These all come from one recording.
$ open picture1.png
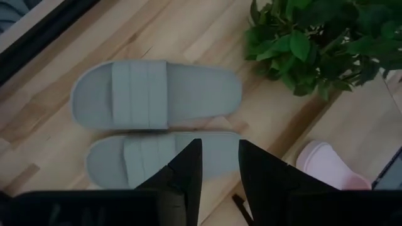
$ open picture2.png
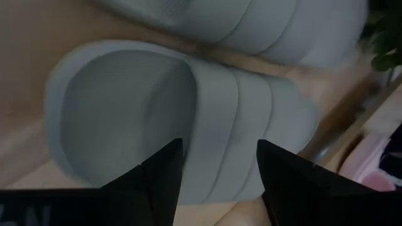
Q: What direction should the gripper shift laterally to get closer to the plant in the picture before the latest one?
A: right
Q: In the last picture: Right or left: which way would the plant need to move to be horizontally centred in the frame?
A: left
